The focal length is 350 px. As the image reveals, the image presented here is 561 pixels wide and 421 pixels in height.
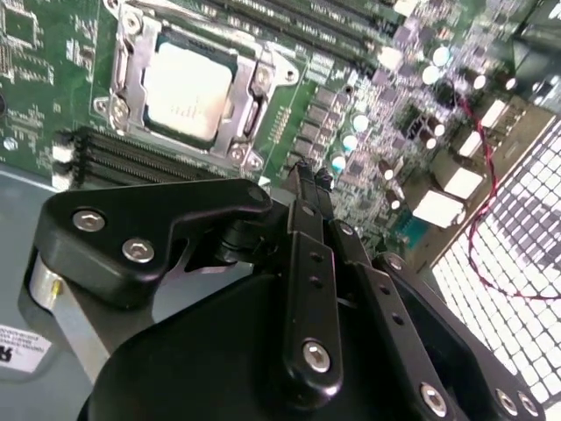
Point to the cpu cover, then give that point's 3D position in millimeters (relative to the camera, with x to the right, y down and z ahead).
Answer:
(131,55), at (-76, -79, 177)

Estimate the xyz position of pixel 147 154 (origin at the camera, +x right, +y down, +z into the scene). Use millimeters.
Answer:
(-80, -33, 211)

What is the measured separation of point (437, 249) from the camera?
0.202m

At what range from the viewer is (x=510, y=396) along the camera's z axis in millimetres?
79

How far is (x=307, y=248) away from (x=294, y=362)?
0.038 metres

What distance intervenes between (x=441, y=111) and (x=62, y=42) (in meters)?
0.206

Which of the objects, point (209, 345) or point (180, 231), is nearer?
point (209, 345)

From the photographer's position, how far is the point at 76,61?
0.186m

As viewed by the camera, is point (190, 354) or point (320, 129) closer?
point (190, 354)

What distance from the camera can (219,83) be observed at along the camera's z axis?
0.595 ft

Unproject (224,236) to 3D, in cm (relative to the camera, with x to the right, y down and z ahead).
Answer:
(-1.7, 0.8, 10.6)

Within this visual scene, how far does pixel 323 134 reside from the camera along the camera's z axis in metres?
0.200

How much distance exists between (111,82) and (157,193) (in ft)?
0.425

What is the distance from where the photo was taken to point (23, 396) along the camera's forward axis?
133 millimetres

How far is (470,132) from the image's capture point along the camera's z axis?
0.602ft

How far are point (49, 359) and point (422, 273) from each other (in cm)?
19.7

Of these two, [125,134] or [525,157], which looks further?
[125,134]

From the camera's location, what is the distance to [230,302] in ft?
0.246
